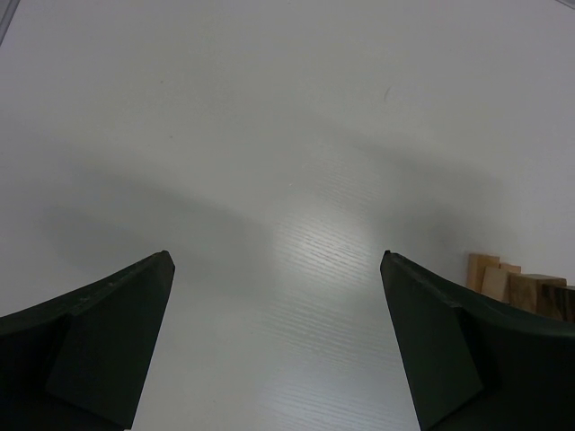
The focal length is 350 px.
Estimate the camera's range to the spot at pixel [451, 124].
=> 0.361 metres
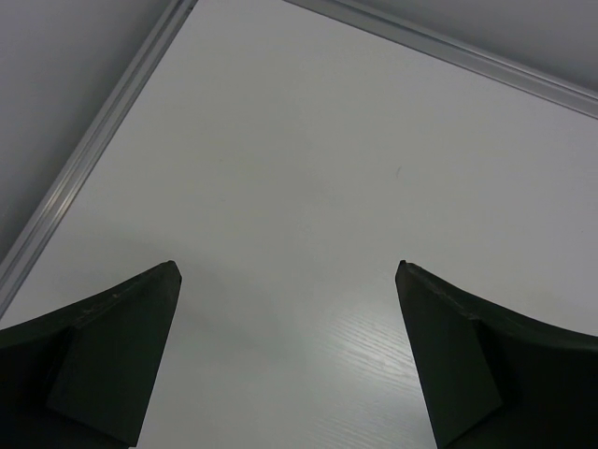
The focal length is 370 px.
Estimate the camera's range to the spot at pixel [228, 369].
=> 0.383 metres
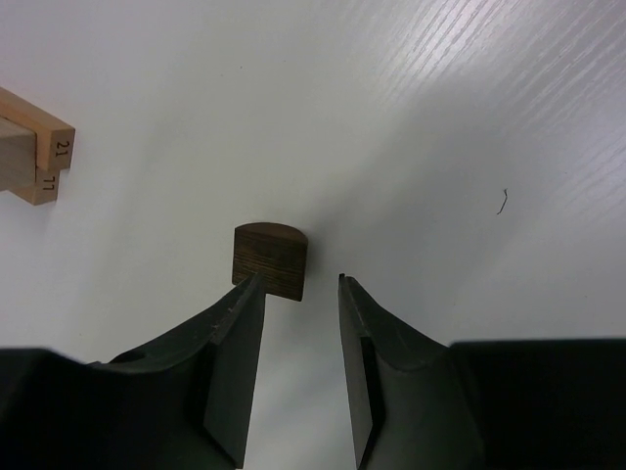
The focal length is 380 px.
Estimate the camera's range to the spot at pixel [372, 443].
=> 0.070 metres
